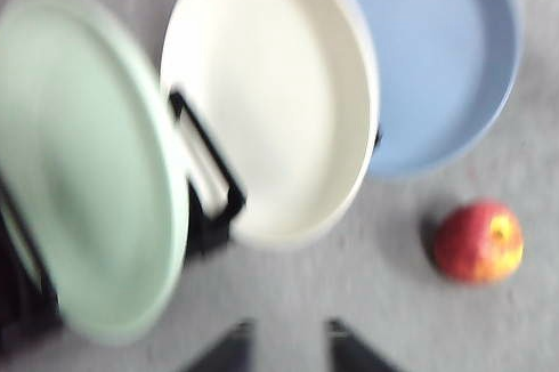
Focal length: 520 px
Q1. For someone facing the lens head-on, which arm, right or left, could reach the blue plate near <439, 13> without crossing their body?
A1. left

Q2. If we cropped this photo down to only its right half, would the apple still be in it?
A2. yes

